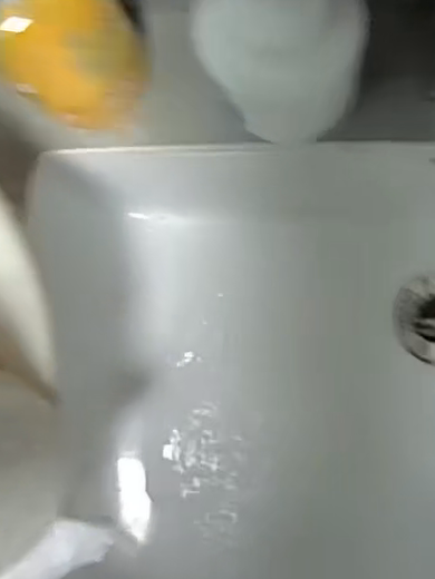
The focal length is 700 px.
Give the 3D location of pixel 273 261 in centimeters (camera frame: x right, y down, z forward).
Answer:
(4.0, -2.1, 49.0)

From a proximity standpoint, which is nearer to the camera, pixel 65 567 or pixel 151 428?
pixel 65 567

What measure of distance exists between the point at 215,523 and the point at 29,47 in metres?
0.33

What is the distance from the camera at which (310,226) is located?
0.48 metres

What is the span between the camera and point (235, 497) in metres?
0.50

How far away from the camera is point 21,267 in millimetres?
323

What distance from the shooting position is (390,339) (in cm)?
48.8

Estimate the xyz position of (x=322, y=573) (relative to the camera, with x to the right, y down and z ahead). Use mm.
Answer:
(72, 190, 493)

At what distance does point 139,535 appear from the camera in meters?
0.49

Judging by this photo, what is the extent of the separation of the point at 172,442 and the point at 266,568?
0.10 m

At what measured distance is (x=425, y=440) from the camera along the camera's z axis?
49.1 centimetres

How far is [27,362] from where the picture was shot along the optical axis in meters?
0.31

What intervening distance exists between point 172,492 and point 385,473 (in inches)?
5.78

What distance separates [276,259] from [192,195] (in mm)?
75

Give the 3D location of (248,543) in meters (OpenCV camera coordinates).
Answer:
(0.022, 0.171, 0.497)

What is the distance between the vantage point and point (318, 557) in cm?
49.4

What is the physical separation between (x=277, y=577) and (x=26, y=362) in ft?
0.89

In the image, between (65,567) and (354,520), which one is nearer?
(65,567)

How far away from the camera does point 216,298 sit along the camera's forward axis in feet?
1.64

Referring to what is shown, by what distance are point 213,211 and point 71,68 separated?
0.16 m

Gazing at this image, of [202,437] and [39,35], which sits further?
[202,437]
